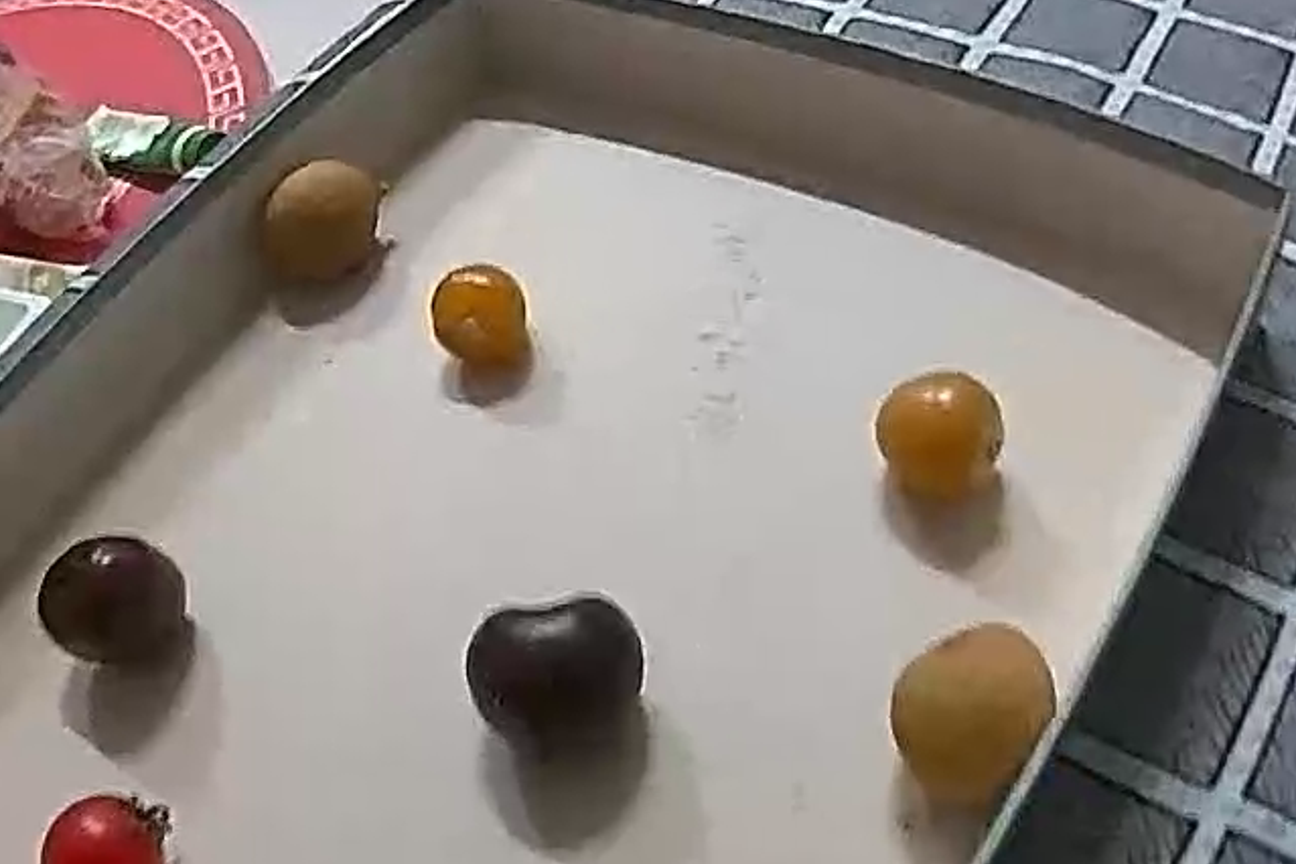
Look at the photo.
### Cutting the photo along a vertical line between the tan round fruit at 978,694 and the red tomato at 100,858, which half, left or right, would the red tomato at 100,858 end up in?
Left

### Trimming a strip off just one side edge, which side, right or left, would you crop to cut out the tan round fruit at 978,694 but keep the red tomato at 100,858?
Right

